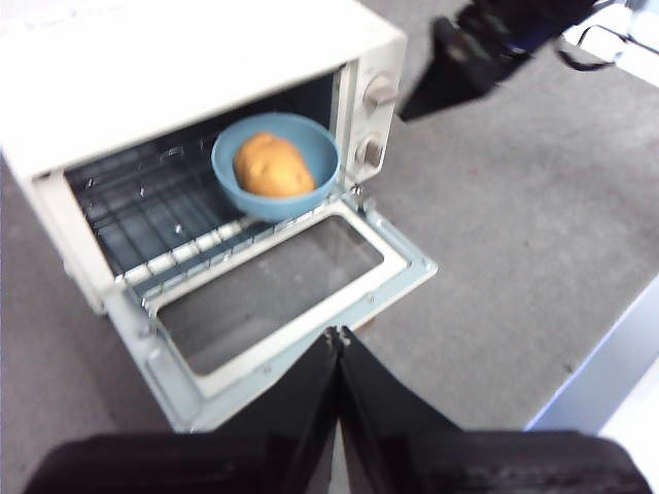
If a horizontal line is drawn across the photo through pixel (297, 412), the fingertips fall above it.
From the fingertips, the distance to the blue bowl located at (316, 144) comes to 375 millimetres.
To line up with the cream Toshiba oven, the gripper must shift left.
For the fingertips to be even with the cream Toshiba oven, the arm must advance 279 millimetres.
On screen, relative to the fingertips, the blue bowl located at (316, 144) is higher.
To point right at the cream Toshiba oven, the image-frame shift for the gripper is up.
